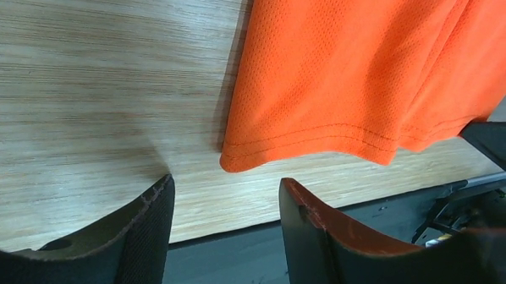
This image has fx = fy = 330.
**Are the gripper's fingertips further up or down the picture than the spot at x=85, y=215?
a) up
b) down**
a)

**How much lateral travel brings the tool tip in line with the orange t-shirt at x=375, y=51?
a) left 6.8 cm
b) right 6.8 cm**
b)

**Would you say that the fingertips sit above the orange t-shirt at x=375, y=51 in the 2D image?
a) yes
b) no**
b)

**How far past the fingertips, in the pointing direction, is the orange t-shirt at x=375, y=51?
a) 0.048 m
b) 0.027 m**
a)

